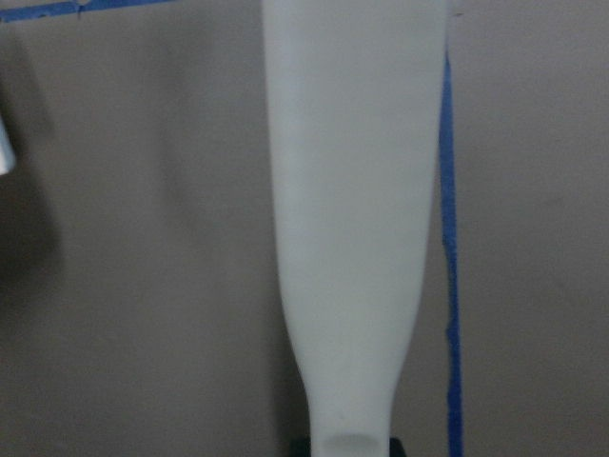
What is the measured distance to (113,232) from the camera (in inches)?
13.34

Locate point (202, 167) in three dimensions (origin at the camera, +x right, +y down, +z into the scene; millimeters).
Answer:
(-78, -45, 330)

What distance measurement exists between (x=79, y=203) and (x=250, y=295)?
0.151 m

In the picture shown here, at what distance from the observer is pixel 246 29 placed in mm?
322

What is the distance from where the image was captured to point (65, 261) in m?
0.343

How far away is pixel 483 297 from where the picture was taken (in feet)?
1.024

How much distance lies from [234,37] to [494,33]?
184 mm

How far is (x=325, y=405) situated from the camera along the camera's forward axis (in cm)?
16.1

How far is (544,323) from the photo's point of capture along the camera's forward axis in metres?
0.308

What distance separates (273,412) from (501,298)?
7.36 inches

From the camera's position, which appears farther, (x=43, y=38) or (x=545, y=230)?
(x=43, y=38)

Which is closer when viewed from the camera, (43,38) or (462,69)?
(462,69)

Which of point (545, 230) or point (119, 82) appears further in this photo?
point (119, 82)

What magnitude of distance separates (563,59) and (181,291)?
31.9cm

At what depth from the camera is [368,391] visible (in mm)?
162

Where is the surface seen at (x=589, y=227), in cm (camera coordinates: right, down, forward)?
(19.6, 0.0, 30.3)

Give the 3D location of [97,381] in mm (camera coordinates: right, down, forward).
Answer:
(-163, 121, 345)

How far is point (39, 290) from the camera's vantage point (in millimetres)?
347

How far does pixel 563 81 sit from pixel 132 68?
30.9cm

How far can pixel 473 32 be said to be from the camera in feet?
1.004

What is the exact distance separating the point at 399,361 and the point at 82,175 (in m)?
0.280
